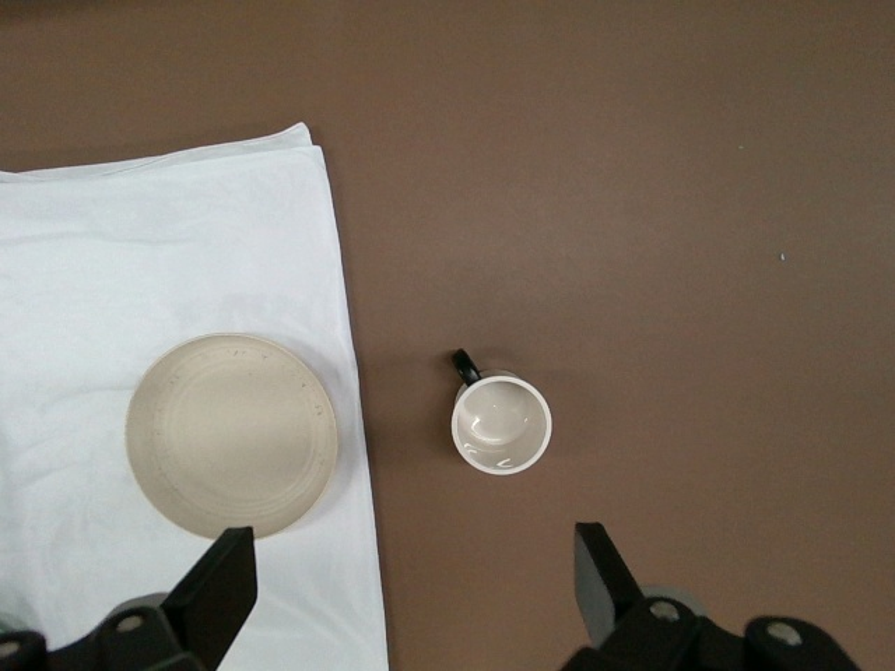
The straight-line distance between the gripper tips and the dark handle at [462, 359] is 38.2 centimeters.
